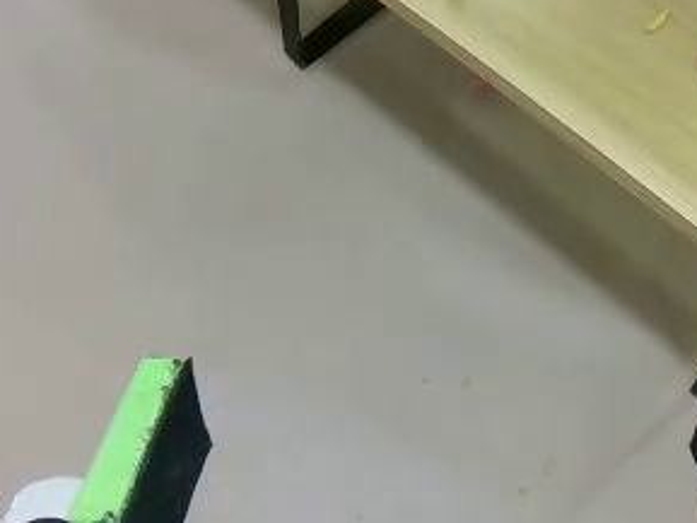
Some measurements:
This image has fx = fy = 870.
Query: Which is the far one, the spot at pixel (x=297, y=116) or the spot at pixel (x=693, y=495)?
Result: The spot at pixel (x=297, y=116)
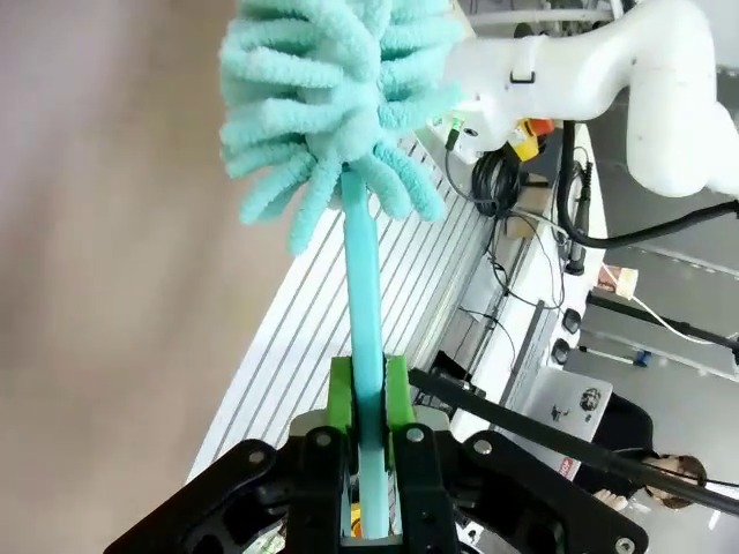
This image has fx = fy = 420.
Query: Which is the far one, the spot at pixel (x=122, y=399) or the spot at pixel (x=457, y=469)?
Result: The spot at pixel (x=122, y=399)
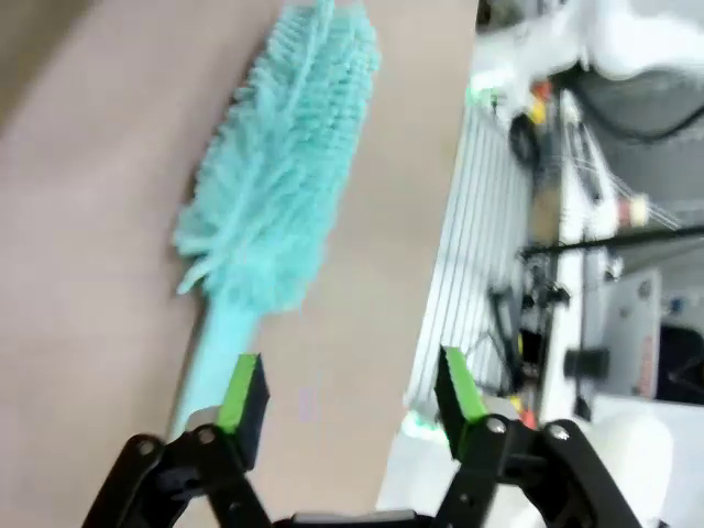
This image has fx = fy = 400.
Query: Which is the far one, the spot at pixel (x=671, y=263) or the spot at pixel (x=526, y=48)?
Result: The spot at pixel (x=671, y=263)
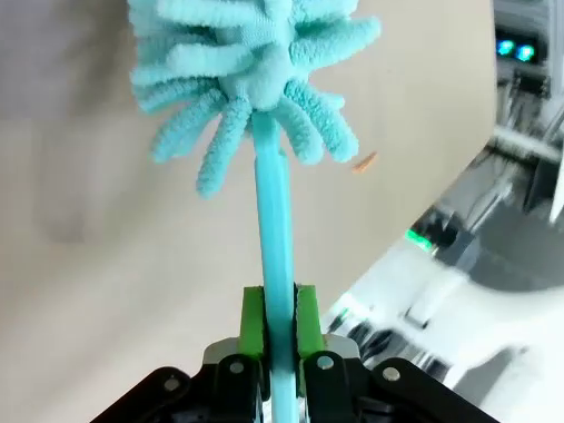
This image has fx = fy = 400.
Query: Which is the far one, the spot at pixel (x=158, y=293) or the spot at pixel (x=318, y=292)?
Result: The spot at pixel (x=318, y=292)
